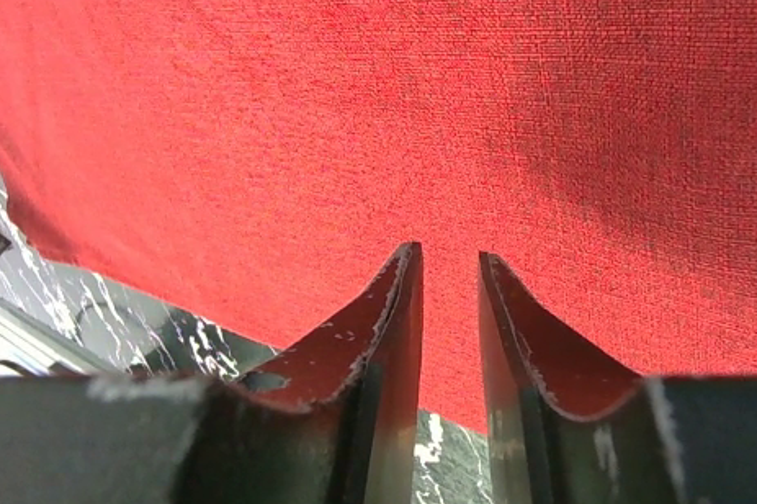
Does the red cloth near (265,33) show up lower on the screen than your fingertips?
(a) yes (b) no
(b) no
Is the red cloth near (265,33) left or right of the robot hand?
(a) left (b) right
(a) left
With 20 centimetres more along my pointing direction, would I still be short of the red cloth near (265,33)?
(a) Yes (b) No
(b) No
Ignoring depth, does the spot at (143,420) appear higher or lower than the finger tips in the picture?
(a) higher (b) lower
(b) lower
